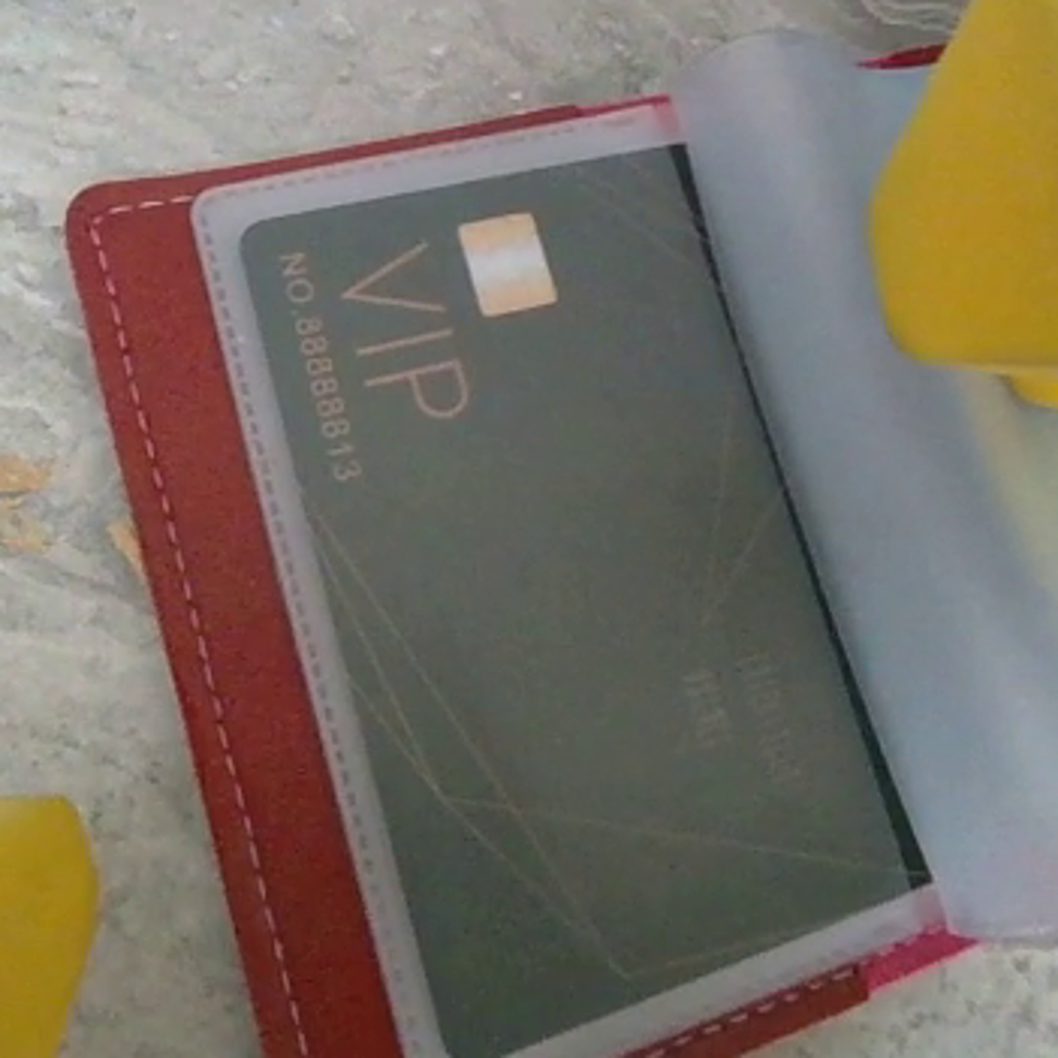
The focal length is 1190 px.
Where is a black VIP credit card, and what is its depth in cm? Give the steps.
Position in the image: (634, 794)
Opposite edges: (425, 192), (690, 980)
Size in the image = √((690 - 425)² + (980 - 192)²) = 831 px
Actual size ≈ 8.8 cm
Distance from the camera = focal length · actual size / size in the image = 1190 · 8.8 / 831 = 12.6 cm
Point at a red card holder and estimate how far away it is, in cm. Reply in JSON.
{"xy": [327, 1023], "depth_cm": 11.4}
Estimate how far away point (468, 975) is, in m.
0.116
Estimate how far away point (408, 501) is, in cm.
12.3
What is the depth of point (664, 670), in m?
0.125
